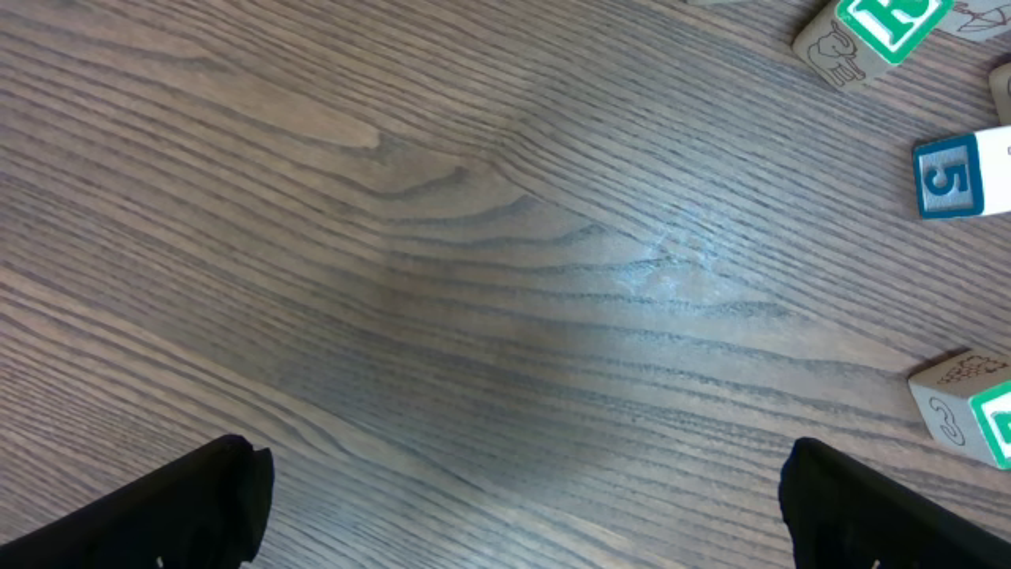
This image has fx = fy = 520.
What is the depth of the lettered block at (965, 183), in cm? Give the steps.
True span ≈ 2.9 cm
Opposite edges: (961, 136), (969, 216)
Apparent span = √((969 − 961)² + (216 − 136)²) = 80 px
Depth = focal length × true span ÷ apparent span = 520 × 2.9 ÷ 80 = 18.9 cm
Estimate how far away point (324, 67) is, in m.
0.22
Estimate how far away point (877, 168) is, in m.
0.21
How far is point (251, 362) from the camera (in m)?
0.23
